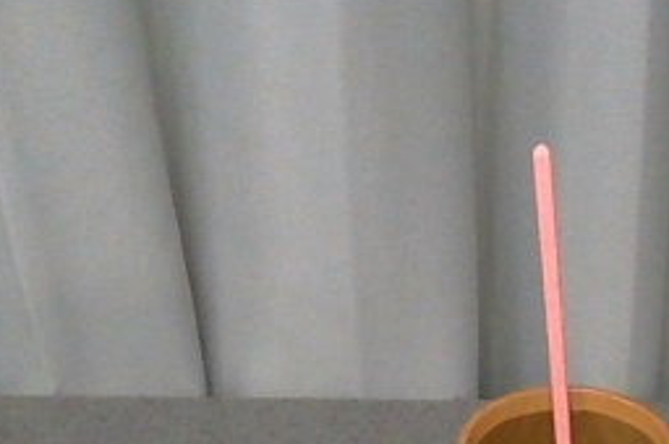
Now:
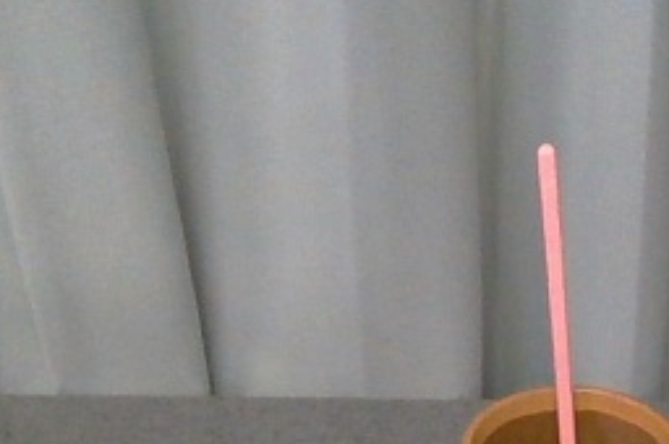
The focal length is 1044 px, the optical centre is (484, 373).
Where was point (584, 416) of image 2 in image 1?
[579, 416]
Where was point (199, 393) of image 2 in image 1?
[196, 393]
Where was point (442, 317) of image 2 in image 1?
[439, 317]
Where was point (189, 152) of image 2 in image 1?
[185, 154]
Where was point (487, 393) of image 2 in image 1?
[483, 393]
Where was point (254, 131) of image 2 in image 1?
[250, 133]
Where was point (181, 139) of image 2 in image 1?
[177, 141]
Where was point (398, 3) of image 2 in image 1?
[393, 5]
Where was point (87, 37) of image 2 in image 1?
[83, 39]
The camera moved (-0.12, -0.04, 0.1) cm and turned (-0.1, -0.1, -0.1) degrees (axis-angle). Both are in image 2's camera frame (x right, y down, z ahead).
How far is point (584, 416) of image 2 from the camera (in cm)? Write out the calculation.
In image 1: (579, 416)
Lens distortion: small
Without the rotation = (579, 416) rotated by (0.1, 0.1, 0.1) degrees = (581, 414)
Shift in x = 581 − 584 = -3 px, too small to triangulate
Depth by eye ≈ 41.7 cm
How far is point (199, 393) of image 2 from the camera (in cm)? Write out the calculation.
In image 1: (196, 393)
Lens distortion: small
Without the rotation = (196, 393) rotated by (0.1, 0.1, 0.1) degrees = (198, 391)
Shift in y = 391 − 393 = -2 px, too small to triangulate
Depth by eye ≈ 66.3 cm
